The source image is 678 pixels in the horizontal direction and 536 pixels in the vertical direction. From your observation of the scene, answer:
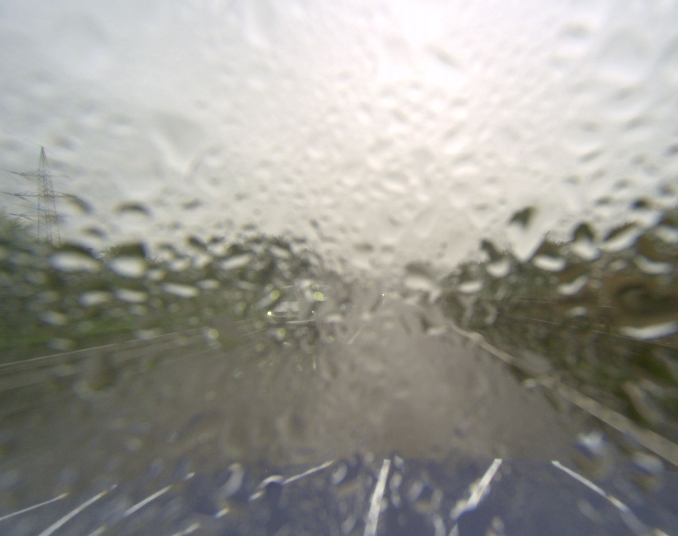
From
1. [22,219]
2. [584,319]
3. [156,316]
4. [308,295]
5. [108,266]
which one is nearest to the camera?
[584,319]

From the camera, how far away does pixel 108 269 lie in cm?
2671

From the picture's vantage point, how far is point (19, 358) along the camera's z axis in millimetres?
16651

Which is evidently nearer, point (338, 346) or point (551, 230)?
point (338, 346)

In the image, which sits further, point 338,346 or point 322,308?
point 322,308

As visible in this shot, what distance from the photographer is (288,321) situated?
38.7 feet

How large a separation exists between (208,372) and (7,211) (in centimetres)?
1755

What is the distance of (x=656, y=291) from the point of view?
207 inches

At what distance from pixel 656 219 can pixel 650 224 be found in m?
0.83

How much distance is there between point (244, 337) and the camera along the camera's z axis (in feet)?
44.6

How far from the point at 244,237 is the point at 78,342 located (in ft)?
145

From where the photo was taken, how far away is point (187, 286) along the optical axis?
1321 inches

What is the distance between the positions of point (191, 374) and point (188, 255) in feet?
127

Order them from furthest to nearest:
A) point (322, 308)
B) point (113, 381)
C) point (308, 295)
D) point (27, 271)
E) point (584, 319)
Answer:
1. point (27, 271)
2. point (308, 295)
3. point (322, 308)
4. point (113, 381)
5. point (584, 319)

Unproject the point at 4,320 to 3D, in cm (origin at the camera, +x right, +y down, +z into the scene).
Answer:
(-1416, 239, 1643)

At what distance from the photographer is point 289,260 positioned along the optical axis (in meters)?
65.3

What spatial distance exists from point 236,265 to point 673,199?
54.6 metres

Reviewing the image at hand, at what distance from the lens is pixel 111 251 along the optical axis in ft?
90.7

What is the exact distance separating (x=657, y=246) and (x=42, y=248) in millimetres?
58334

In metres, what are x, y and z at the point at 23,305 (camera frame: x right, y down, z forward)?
(-14.52, 1.91, 17.77)

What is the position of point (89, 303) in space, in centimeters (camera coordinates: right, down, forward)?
(-1401, 219, 2115)

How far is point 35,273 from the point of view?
1808 centimetres

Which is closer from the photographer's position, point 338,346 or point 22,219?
point 338,346
